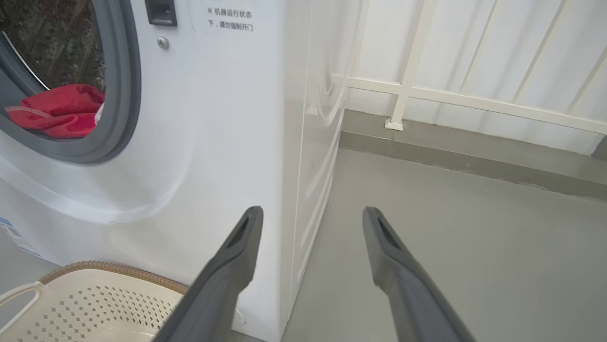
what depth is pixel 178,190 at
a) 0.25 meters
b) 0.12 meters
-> a)
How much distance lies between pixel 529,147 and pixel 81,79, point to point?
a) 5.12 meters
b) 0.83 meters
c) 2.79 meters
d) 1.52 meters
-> d)
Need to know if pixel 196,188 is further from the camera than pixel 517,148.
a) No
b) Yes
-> a)
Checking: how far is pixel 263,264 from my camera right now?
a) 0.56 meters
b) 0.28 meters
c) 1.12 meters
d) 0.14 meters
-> b)
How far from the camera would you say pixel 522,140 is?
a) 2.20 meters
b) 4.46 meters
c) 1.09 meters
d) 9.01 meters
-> c)
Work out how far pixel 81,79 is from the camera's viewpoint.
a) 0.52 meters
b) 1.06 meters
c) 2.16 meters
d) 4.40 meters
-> a)
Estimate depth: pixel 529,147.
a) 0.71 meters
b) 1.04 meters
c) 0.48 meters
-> b)
